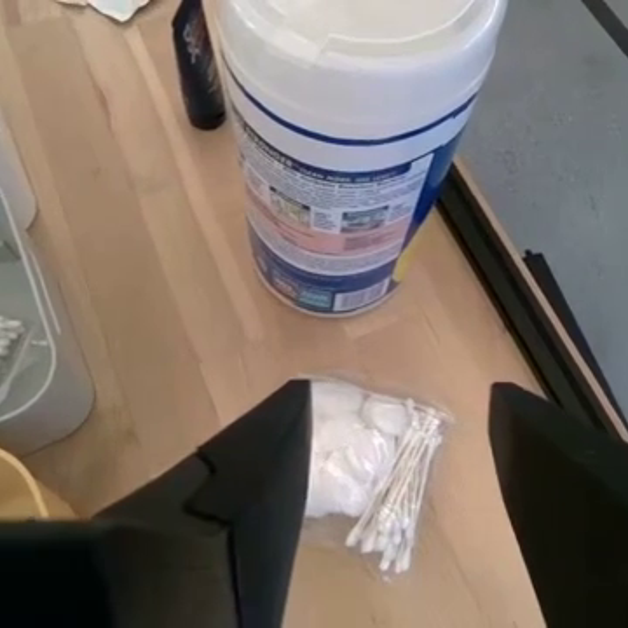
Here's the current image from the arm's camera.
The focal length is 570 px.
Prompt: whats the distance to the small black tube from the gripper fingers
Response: 0.334 metres away.

